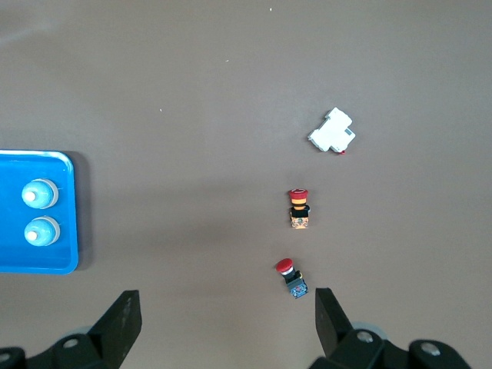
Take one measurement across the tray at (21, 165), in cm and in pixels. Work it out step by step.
Actual span ≈ 26.3 cm
Edges: (39, 151), (39, 273)
Apparent span = 273 − 151 = 122 px
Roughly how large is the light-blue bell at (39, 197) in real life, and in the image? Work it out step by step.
Actual span ≈ 6.1 cm
Edges: (39, 179), (39, 208)
Apparent span = 208 − 179 = 29 px
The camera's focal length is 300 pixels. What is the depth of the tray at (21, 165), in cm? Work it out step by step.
Distance = focal length × actual span / apparent span = 300 × 26.3 / 122 = 64.7 cm
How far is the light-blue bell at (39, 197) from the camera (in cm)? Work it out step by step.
Distance = focal length × actual span / apparent span = 300 × 6.1 / 29 = 63.1 cm
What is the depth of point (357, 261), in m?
0.635
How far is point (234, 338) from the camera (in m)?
0.670
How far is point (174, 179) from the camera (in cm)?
62.7
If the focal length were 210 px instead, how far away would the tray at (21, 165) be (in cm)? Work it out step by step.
Distance = focal length × actual span / apparent span = 210 × 26.3 / 122 = 45.3 cm
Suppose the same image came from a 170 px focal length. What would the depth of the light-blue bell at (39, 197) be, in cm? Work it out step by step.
Distance = focal length × actual span / apparent span = 170 × 6.1 / 29 = 35.8 cm
